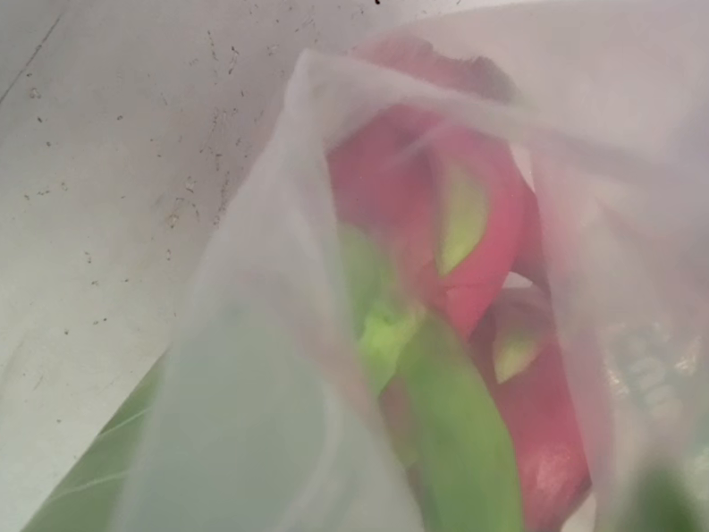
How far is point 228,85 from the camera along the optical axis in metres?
0.28

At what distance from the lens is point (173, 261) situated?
0.27 metres

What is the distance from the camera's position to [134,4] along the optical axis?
26.7 centimetres

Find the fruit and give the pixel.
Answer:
(441, 219)

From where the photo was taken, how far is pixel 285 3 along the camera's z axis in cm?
28.7

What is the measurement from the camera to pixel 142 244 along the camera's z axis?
0.873 ft

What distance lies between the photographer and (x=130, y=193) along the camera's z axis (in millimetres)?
265

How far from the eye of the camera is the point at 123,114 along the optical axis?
0.869 feet
